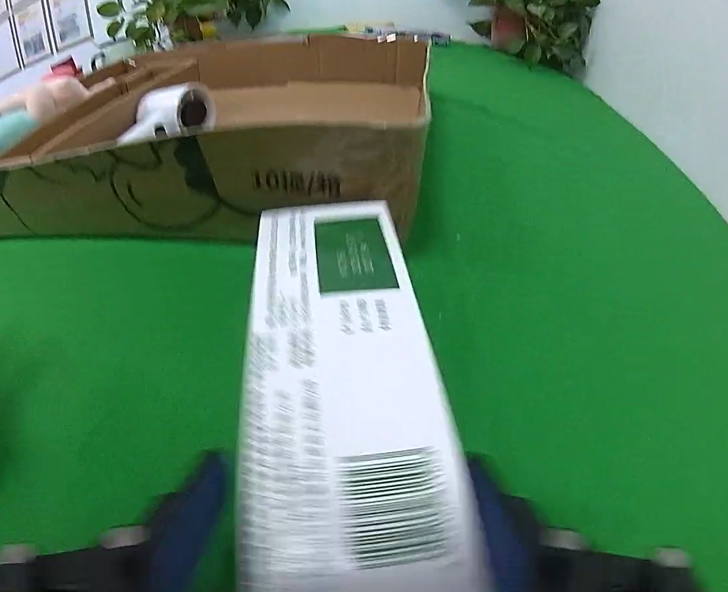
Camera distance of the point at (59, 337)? 6.4 inches
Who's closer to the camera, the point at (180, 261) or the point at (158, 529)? the point at (158, 529)
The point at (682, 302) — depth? 8.1 inches
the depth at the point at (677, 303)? 8.1 inches
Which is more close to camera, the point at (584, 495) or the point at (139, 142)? the point at (584, 495)
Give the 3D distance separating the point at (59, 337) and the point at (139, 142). 4.2 inches
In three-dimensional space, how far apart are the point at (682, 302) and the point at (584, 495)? 6.8 inches
